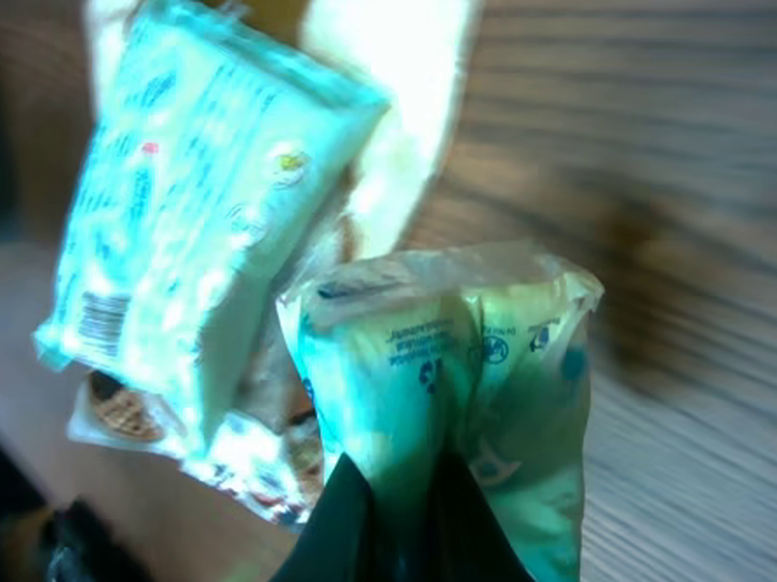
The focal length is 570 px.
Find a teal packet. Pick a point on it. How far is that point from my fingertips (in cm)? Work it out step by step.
Where the fingertips would meet: pixel (420, 480), depth ~ 9.5 cm
Teal packet: pixel (236, 126), depth ~ 14.2 cm
Ahead = object depth - fingertip depth = 14.2 - 9.5 = 4.7 cm
Right of the fingertips ~ -4.7 cm
Down from the fingertips ~ -7.2 cm
Straight-line distance = sqrt(ahead**2 + right**2 + down**2) = sqrt(4.7**2 + (-4.7)**2 + (-7.2)**2) = 9.8 cm
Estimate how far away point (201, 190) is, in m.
0.147
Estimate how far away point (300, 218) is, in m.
0.154
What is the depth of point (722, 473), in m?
0.131
